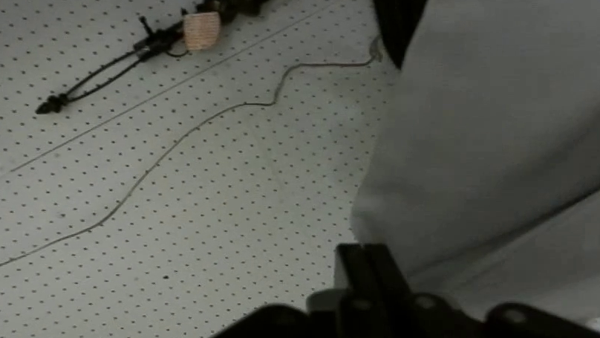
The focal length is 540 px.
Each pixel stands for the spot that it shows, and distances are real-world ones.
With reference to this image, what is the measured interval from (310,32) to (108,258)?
1.605ft

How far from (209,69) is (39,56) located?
0.246 m

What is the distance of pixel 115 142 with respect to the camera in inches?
32.62

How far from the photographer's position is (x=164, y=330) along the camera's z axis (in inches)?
35.15

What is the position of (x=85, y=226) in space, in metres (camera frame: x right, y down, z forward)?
(-0.333, 0.089, 0.824)

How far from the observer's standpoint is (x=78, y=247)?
2.722 feet

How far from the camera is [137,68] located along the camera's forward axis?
0.824 metres

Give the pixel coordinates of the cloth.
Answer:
[503,124]

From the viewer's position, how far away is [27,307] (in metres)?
0.819

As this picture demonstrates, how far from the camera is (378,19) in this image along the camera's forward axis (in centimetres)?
92.7

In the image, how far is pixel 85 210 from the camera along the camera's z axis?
82.1 cm

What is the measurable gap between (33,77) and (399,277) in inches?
30.44

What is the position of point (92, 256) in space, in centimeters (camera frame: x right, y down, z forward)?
(-32.9, 13.9, 83.9)

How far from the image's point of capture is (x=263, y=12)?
877 mm

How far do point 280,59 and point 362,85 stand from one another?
0.489ft

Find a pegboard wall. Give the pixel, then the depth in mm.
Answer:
[86,160], 813 mm
